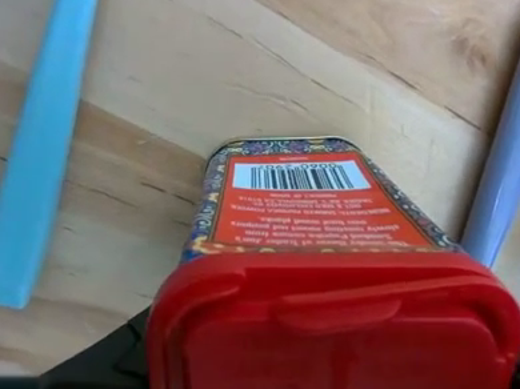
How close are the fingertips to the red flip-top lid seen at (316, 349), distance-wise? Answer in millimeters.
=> 57
